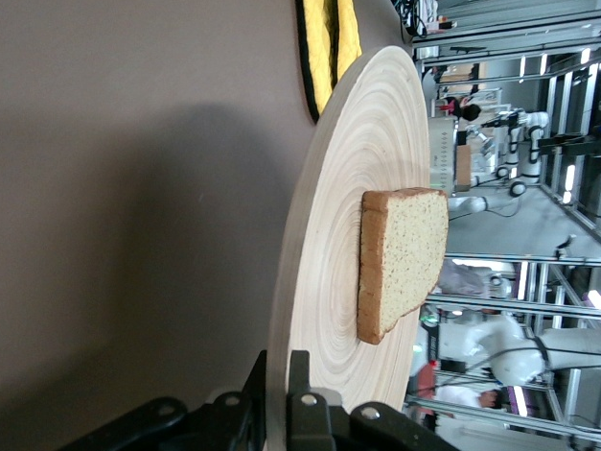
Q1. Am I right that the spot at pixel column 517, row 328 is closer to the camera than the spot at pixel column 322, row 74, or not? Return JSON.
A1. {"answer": false}

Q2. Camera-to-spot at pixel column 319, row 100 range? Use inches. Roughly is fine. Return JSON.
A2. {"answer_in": 17}

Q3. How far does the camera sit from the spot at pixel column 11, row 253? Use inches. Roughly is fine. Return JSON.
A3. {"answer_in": 6}

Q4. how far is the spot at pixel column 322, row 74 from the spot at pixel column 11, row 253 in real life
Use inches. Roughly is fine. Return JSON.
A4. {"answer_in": 15}

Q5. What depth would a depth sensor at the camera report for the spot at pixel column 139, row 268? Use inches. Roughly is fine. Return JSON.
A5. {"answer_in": 8}

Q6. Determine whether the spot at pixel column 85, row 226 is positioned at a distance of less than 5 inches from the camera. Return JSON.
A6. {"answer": false}

